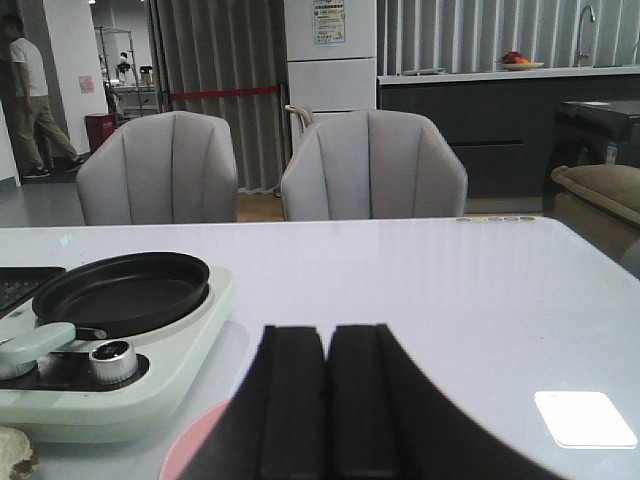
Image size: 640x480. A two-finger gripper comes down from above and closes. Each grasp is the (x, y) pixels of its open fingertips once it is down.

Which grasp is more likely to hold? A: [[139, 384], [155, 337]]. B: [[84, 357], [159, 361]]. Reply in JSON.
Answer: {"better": "B", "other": "slips"}

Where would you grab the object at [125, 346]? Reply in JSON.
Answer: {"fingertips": [[65, 372], [161, 361]]}

